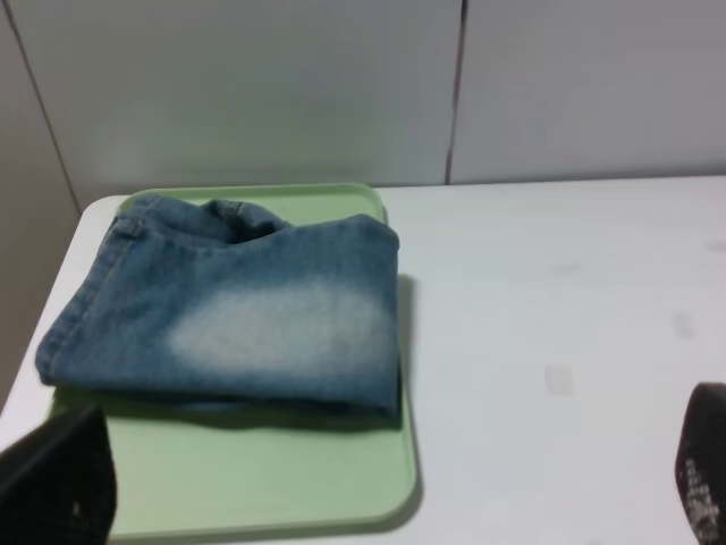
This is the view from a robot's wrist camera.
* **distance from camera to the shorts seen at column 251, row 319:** 50.5 centimeters
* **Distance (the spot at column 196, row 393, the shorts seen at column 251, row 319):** 6.4 centimeters
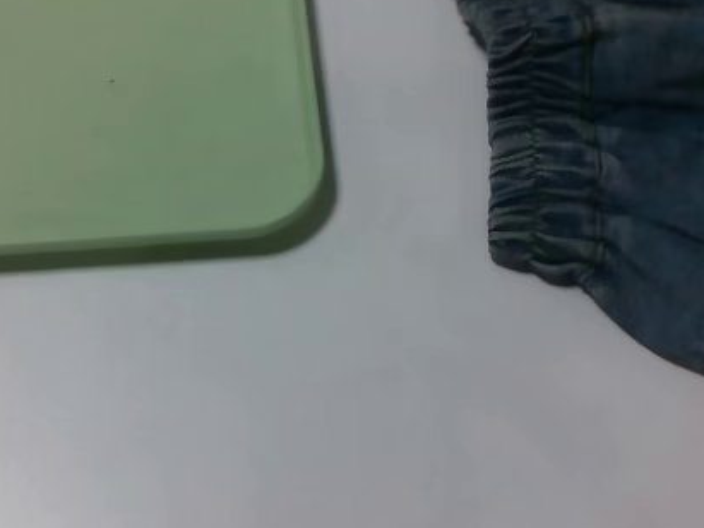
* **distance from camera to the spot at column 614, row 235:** 39.8 centimeters
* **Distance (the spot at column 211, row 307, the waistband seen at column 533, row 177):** 13.6 centimeters
